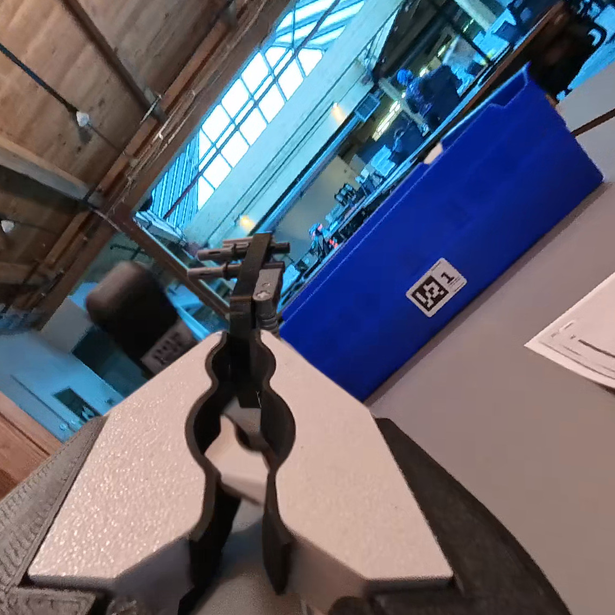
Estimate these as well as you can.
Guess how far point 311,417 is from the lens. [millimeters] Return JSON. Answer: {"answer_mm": 92}
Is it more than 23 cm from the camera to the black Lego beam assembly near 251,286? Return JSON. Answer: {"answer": false}
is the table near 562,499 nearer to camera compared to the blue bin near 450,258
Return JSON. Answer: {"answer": true}
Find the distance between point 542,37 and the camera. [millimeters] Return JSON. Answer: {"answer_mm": 3241}
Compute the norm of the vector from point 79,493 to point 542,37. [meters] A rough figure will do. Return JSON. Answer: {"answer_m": 3.83}
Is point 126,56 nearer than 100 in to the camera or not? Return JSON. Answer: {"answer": false}
